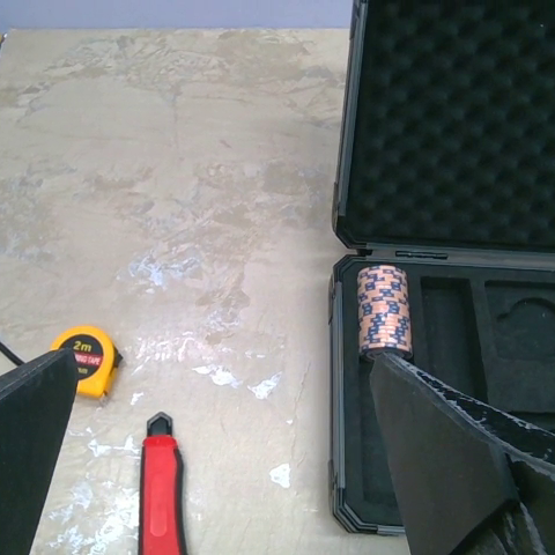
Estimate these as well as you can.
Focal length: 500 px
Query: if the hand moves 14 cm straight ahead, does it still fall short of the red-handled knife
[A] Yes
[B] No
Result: [B] No
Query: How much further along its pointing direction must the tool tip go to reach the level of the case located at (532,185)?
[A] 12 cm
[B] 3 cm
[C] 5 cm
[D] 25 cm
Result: [D] 25 cm
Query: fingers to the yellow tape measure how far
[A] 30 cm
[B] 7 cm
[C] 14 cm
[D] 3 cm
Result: [A] 30 cm
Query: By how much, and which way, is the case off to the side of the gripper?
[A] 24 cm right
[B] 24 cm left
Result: [A] 24 cm right
